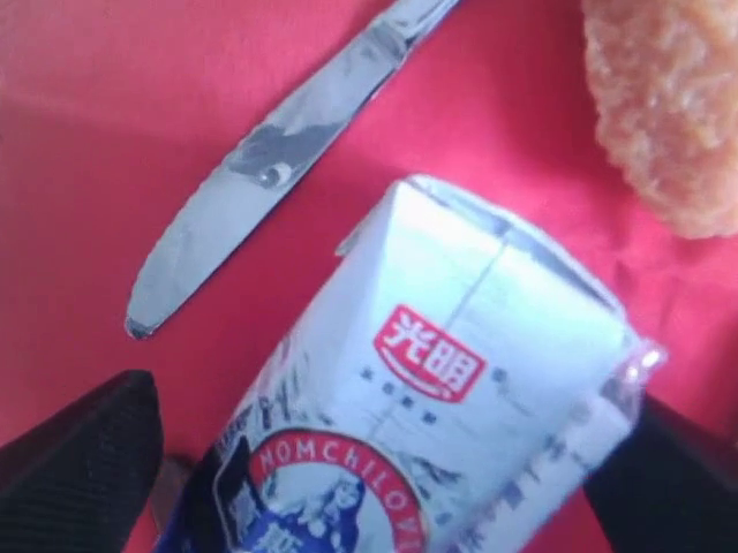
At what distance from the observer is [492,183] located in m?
0.13

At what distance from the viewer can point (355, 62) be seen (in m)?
0.13

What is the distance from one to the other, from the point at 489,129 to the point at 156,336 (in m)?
0.10

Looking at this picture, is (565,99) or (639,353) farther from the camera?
(565,99)

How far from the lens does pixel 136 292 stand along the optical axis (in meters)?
0.15

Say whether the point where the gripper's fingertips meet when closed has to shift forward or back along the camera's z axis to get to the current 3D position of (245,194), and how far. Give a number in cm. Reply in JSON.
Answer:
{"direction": "forward", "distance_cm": 1.9}

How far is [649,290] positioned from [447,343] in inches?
2.32

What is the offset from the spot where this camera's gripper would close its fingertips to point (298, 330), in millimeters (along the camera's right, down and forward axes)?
(-14, -20, -17)

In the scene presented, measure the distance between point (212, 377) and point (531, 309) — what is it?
0.10m

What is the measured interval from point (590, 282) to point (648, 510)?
0.03m

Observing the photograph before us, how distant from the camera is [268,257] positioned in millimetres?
145

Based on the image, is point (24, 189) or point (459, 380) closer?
point (459, 380)

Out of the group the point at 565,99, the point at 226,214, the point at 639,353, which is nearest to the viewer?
the point at 639,353

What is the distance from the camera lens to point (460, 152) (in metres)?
0.13

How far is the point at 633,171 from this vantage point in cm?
10.6

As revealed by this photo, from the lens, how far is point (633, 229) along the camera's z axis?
12.1 centimetres

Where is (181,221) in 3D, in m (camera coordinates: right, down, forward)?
(-0.047, -0.008, 0.145)

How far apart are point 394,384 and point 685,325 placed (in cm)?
7.1

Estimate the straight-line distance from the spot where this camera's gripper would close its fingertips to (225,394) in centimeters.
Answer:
5.2

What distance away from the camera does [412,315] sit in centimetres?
8.9

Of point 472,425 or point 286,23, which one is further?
point 286,23

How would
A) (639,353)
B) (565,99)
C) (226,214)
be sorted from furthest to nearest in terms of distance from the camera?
(226,214) > (565,99) > (639,353)

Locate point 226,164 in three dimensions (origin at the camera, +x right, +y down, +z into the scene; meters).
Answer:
(-0.034, -0.022, 0.139)

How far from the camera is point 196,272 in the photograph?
0.15 meters

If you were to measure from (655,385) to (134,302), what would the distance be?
12.9cm

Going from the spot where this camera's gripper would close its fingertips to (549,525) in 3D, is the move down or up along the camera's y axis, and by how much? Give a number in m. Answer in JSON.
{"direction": "down", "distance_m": 0.031}

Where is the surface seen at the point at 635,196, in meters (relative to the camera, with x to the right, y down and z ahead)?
(0.056, -0.012, 0.119)
